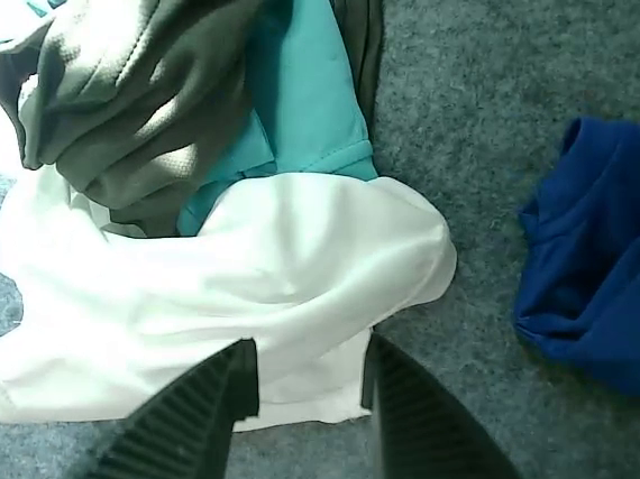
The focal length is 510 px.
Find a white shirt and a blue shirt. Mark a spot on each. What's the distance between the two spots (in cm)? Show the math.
White shirt: pixel (208, 269), depth ≈ 19.0 cm
Blue shirt: pixel (591, 257), depth ≈ 22.7 cm
Difference in the image plane ≈ 16.5 cm
Depth difference = 22.7 - 19.0 = 3.7 cm
Total distance = √(difference in the image plane² + depth difference²) = √(16.5² + 3.7²) = 16.9 cm
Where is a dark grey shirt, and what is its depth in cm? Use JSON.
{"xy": [129, 80], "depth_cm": 16.9}
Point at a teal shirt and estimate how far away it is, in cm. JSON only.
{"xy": [305, 102], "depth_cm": 22.7}
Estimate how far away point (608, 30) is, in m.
0.242
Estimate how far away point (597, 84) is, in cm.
24.4
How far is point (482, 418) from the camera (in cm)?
25.8
